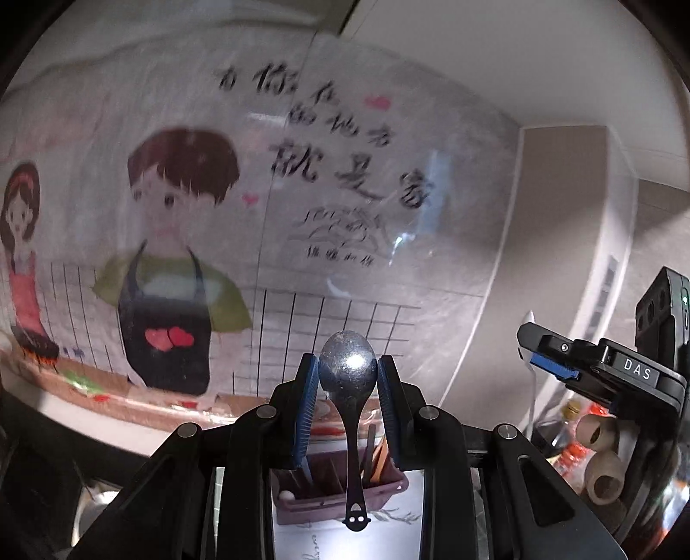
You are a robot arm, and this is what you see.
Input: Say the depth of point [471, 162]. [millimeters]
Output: 357 millimeters.
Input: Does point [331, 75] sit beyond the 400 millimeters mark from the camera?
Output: No.
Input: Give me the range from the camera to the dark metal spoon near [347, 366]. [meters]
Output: 0.125 meters.
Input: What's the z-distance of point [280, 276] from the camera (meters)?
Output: 0.348 meters.
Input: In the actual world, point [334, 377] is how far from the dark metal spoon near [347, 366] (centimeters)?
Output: 0.8 centimeters.
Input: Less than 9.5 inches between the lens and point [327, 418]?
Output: No.
